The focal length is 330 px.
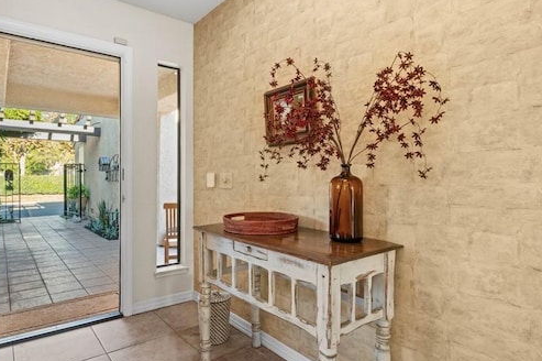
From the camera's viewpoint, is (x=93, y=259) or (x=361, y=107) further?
(x=93, y=259)

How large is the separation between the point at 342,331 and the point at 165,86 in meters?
2.61

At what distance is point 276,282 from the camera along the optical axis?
2.12 m

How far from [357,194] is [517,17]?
0.85 metres

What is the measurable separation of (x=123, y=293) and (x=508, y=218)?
8.60ft

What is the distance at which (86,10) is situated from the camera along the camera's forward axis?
8.06 ft

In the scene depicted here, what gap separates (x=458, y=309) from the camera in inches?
53.7

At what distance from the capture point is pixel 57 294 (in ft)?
10.5

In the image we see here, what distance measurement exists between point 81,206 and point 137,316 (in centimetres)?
774

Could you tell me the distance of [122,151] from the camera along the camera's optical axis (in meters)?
2.66

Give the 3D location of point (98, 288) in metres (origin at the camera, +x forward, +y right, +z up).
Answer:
(3.41, -1.83, -1.14)

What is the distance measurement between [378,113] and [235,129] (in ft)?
4.19

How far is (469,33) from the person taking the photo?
51.6 inches

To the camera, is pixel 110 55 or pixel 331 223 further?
pixel 110 55

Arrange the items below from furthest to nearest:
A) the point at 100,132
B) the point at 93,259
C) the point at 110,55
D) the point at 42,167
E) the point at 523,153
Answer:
the point at 42,167 → the point at 100,132 → the point at 93,259 → the point at 110,55 → the point at 523,153

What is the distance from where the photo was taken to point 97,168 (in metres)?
8.36

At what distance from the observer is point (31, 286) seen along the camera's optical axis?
3426 millimetres

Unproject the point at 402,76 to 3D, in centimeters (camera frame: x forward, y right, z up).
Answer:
(152, 59, 47)

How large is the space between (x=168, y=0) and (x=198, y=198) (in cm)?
165

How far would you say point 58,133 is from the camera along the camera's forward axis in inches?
327

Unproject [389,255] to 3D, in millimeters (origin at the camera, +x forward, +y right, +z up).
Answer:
(1499, 519, -331)

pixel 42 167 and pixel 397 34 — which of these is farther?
pixel 42 167

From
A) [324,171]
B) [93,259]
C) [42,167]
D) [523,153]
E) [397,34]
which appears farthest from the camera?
[42,167]
